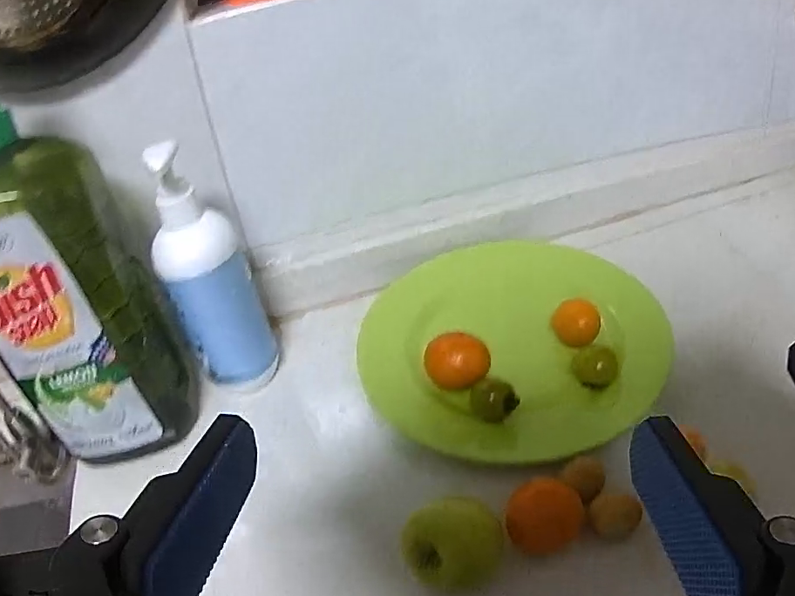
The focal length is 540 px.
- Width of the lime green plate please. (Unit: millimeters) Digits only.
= 220
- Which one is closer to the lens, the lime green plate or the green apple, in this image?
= green apple
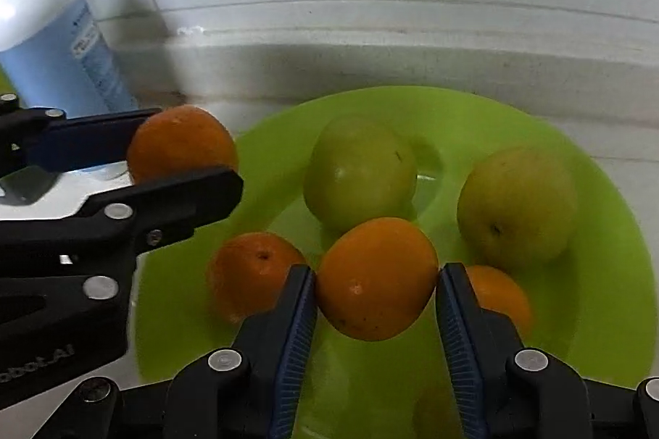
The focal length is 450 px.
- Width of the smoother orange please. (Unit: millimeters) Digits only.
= 35
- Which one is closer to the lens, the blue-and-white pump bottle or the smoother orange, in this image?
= smoother orange
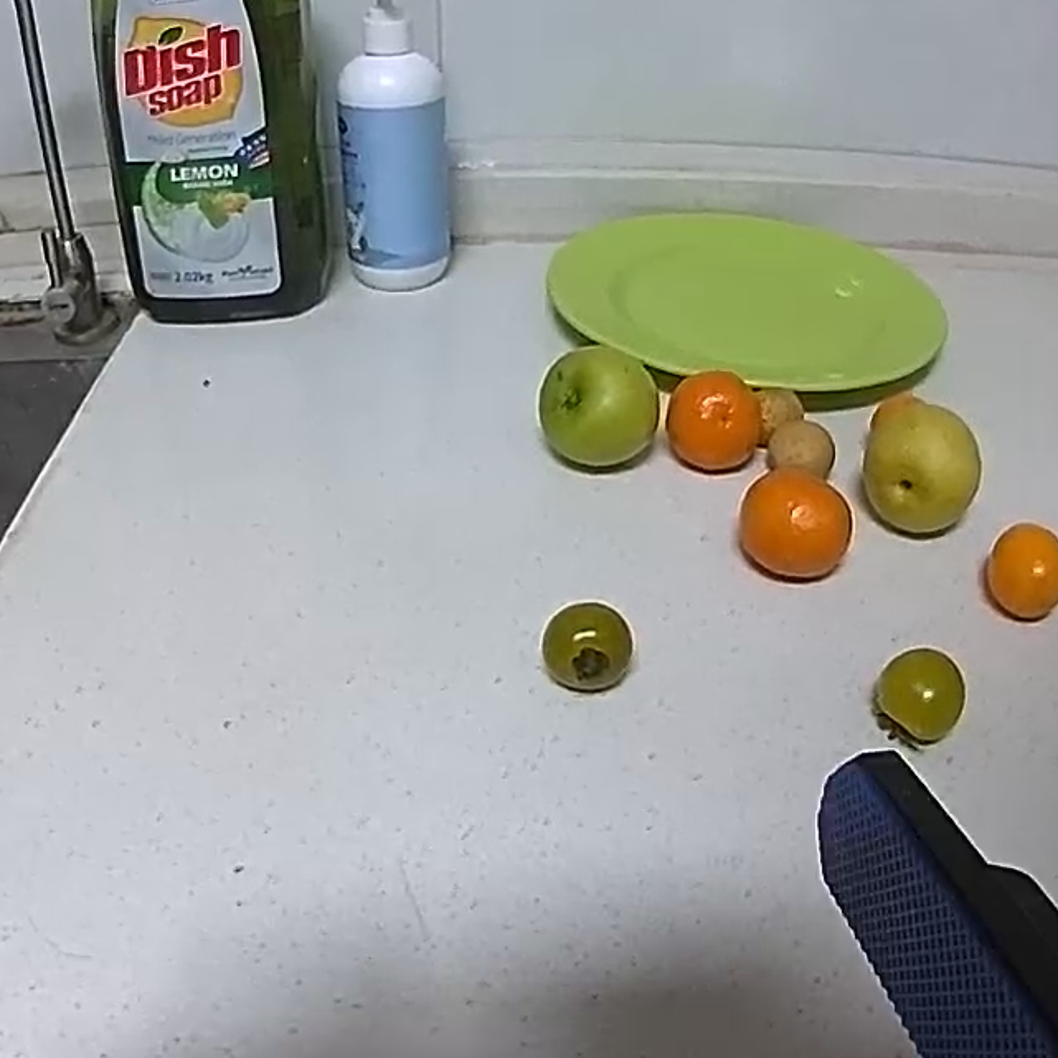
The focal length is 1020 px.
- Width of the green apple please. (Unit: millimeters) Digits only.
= 50
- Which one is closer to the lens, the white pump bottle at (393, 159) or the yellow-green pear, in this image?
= yellow-green pear
